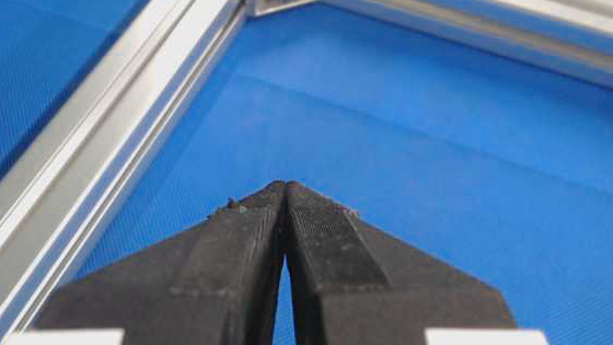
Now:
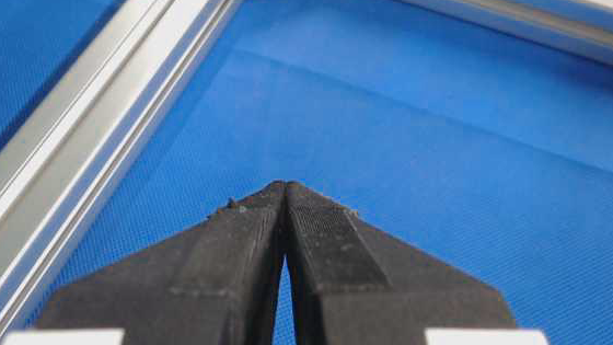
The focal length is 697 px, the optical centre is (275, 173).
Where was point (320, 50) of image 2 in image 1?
[320, 75]
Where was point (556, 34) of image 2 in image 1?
[554, 57]
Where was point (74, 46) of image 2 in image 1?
[77, 72]
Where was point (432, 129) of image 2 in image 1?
[432, 152]
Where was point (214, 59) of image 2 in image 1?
[214, 84]
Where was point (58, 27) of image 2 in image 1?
[61, 54]
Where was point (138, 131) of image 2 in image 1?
[139, 156]
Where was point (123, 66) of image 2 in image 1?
[124, 91]
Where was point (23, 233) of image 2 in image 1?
[24, 258]
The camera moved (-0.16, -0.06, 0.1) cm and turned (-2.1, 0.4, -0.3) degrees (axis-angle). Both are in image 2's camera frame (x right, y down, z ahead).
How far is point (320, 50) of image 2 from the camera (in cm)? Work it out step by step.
Match in image 1: (320, 75)
Lens distortion: small
Without the rotation = (320, 75) rotated by (2.1, -0.4, 0.3) degrees = (316, 49)
Disparity in x = 316 - 320 = -4 px, too small to triangulate
Depth by eye ≈ 28.4 cm
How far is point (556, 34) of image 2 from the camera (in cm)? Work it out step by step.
Match in image 1: (554, 57)
Lens distortion: small
Without the rotation = (554, 57) rotated by (2.1, -0.4, 0.3) degrees = (551, 32)
Disparity in x = 551 - 556 = -5 px, too small to triangulate
Depth by eye ≈ 28.2 cm
